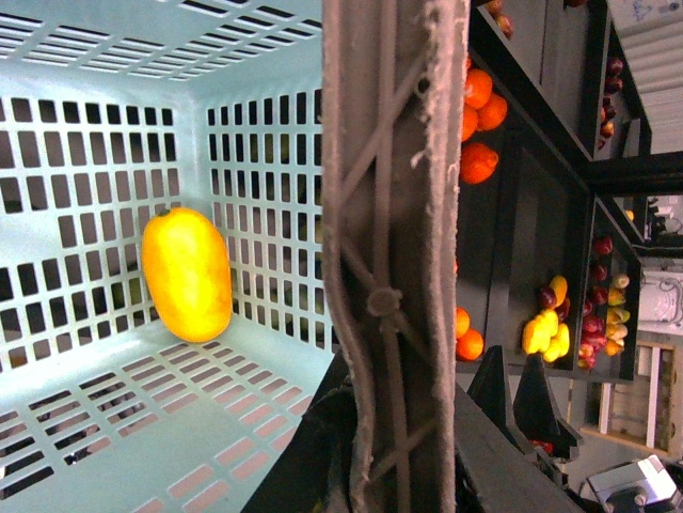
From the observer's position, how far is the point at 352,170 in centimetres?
6.8

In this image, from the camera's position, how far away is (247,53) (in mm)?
257

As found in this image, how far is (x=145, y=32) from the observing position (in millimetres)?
208

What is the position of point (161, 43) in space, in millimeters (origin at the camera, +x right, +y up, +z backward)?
(-95, 116, -223)

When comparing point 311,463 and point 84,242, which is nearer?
point 311,463

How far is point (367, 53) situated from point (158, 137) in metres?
0.29

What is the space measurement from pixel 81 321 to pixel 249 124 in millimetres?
182

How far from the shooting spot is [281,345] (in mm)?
332

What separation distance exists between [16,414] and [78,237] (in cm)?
11.5

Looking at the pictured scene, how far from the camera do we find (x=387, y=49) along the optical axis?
6.5 centimetres

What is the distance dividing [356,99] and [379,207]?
0.057ft

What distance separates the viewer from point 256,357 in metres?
0.33

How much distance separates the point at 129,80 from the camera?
0.29m

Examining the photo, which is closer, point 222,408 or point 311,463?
point 311,463

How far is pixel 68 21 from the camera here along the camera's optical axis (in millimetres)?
186

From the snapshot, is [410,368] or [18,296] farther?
[18,296]

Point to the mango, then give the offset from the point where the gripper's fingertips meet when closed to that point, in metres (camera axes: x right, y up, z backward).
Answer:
(187, 273), offset (-0.118, 0.014, -0.200)

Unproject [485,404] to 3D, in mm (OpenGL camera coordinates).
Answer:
(109, -108, -321)
